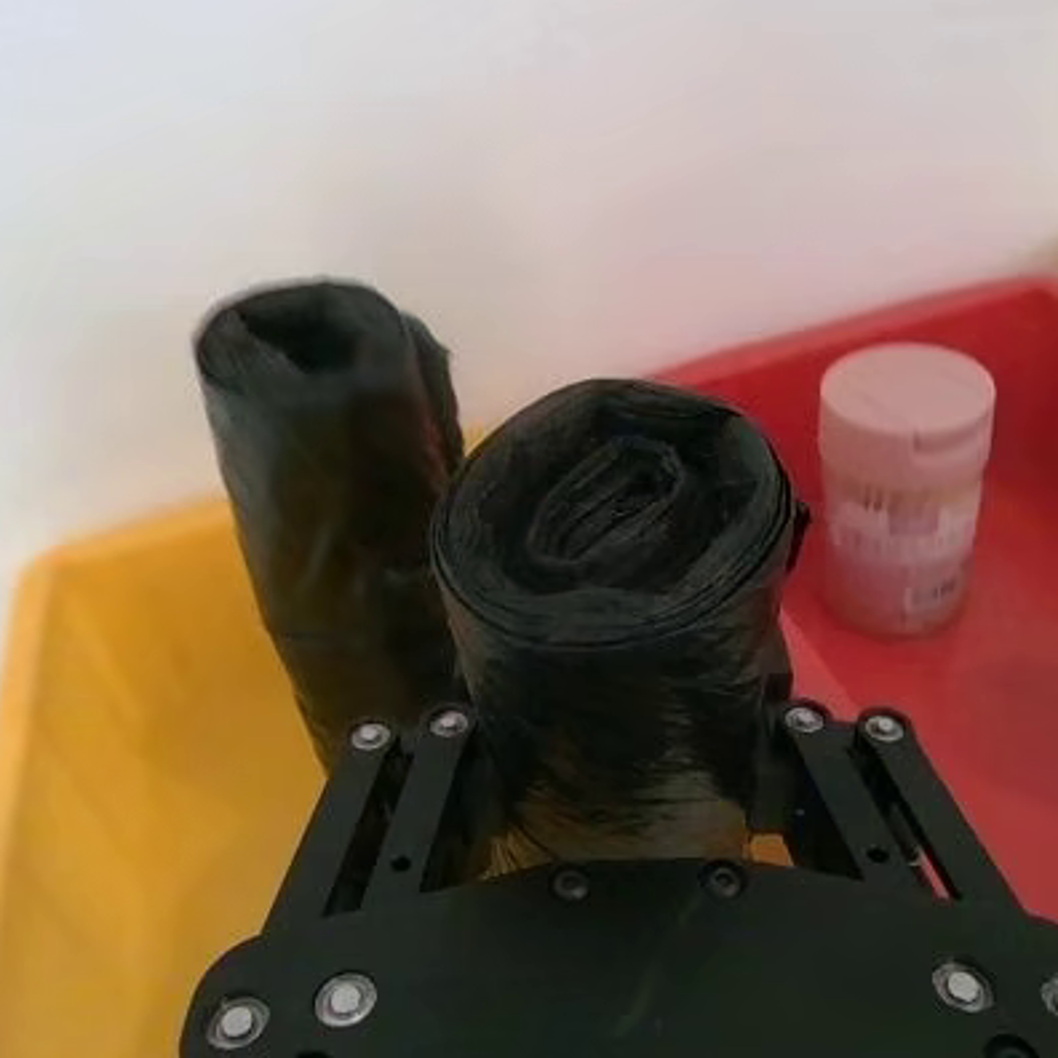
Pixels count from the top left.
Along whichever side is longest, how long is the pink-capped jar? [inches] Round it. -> Roughly 4 inches
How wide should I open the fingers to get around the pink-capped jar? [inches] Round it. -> Roughly 2 inches
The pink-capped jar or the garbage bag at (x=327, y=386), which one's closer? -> The garbage bag
